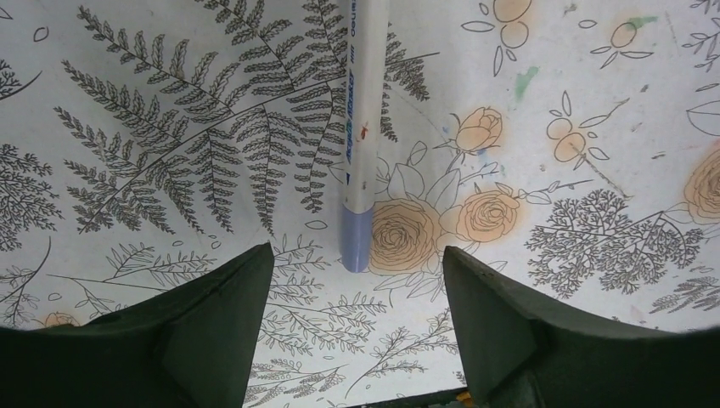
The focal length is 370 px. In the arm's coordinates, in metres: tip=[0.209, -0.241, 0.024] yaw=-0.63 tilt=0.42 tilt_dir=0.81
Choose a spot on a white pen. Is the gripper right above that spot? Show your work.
White pen: pixel (358, 235)
Where the gripper would land: (355, 247)
Offset right in the picture ≈ 0.002 m
Offset up in the picture ≈ 0.006 m
Picture right, in the arm's axes = (cos(yaw), sin(yaw)) = (cos(-0.63), sin(-0.63)) = (0.808, -0.589)
Picture up, in the arm's axes = (-sin(yaw), cos(yaw)) = (0.589, 0.808)
Move = offset right × picture right + offset up × picture up = 0.002 × (0.808, -0.589) + 0.006 × (0.589, 0.808) = (0.005, 0.004) m
Goal = tip + move = (0.209, -0.241) + (0.005, 0.004) = (0.214, -0.237) m
Distance to move = √(0.005² + 0.004²) = 0.006 m
Lined up (within 0.02 m)? 0.006 < 0.02, so yes
